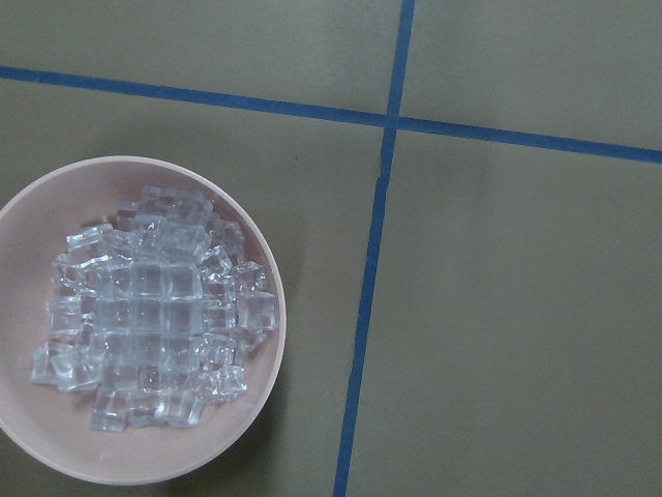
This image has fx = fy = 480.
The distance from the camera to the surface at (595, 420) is 0.38 meters.
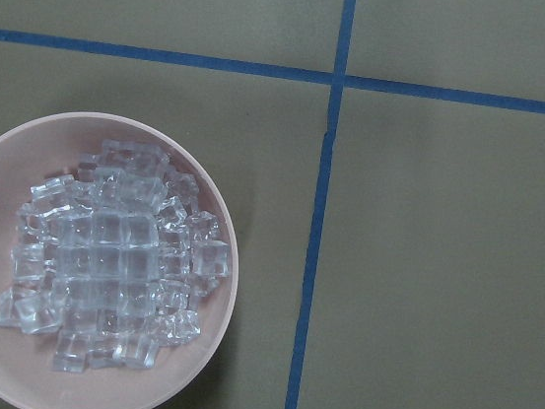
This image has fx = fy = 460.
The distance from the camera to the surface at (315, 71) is 0.38 meters.
